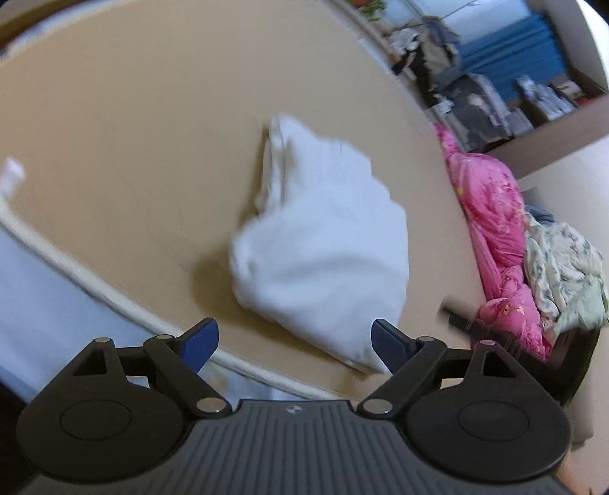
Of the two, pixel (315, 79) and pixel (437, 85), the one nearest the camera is pixel (315, 79).
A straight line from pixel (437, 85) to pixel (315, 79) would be 209.9 cm long.
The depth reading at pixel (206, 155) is 27.7 cm.
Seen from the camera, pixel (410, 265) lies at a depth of 53.7 cm.
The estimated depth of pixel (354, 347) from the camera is 30.7 cm.
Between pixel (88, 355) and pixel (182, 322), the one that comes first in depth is pixel (88, 355).
